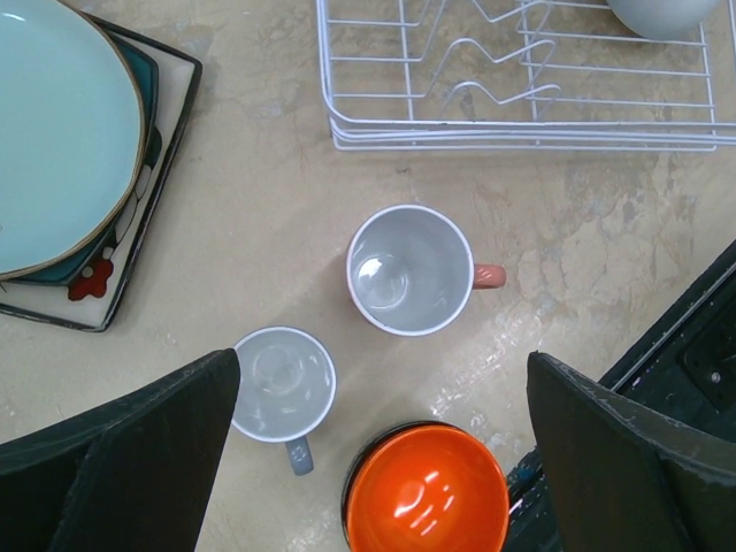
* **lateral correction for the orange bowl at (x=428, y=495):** right
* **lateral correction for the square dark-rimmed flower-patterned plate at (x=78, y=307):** left
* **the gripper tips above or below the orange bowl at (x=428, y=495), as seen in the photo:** above
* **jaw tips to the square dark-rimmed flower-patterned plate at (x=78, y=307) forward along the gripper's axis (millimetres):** 128
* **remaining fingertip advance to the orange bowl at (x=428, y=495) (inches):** 1.6
